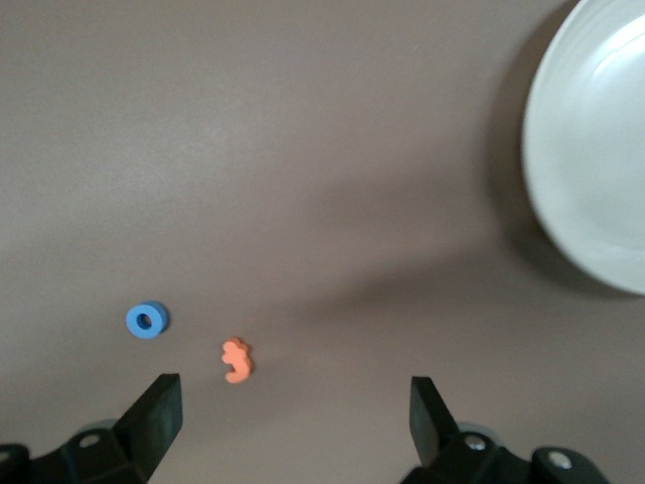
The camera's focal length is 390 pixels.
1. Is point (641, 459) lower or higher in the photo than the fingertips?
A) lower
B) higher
A
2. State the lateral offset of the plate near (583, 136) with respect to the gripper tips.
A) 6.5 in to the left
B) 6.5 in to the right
B
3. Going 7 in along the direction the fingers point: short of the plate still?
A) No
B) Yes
A
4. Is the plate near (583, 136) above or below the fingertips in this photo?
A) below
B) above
B
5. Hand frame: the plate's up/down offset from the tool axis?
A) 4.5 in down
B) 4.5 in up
B
